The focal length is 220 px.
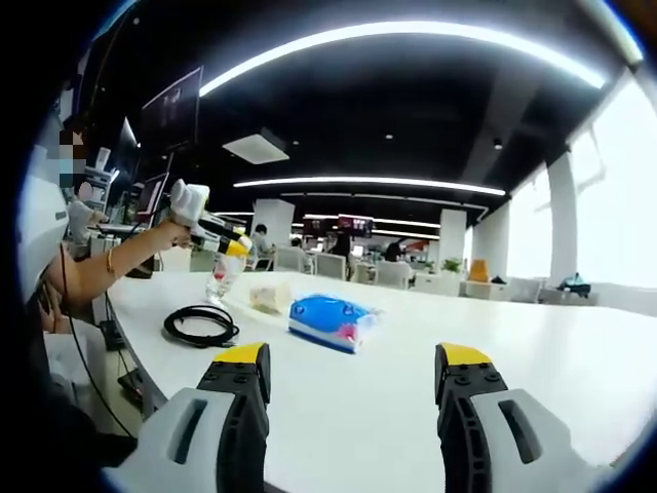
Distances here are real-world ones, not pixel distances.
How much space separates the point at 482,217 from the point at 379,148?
3.862 m

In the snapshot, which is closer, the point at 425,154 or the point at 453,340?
the point at 453,340

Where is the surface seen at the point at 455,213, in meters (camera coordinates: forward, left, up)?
(5.392, -2.927, 1.000)

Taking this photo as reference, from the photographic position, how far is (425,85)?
2026 millimetres

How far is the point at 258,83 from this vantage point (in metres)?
2.170

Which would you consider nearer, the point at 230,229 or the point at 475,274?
the point at 230,229

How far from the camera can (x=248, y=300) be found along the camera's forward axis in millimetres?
526

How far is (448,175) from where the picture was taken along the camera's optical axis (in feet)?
13.739

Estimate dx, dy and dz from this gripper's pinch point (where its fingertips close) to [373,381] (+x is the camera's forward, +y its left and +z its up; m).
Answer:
(0.112, -0.021, -0.113)

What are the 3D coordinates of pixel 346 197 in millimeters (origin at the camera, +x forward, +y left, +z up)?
(5662, 45, 1378)

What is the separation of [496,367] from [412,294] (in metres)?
0.824

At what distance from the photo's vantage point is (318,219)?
541.6 centimetres

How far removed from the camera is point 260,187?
536.1 centimetres

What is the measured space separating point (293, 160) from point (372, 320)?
4767 millimetres

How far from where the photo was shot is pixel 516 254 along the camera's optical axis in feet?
11.527

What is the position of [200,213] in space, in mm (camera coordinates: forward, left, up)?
(338, 279, 69)

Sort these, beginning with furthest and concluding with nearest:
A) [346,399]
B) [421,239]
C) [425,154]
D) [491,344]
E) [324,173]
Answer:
[421,239] → [324,173] → [425,154] → [491,344] → [346,399]

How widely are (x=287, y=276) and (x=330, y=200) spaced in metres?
4.767

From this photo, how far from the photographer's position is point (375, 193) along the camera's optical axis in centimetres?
551.7

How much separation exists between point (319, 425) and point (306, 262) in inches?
143.40

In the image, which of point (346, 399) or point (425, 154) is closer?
point (346, 399)

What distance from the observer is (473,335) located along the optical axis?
1.432 ft

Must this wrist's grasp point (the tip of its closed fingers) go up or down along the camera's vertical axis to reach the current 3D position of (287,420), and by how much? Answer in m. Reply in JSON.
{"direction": "down", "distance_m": 0.099}

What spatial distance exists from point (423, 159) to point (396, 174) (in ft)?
2.877

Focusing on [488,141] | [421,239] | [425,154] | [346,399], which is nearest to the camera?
[346,399]

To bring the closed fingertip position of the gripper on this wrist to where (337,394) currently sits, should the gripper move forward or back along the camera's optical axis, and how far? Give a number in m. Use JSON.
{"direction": "forward", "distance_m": 0.075}

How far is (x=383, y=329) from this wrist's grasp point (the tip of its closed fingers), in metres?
0.369
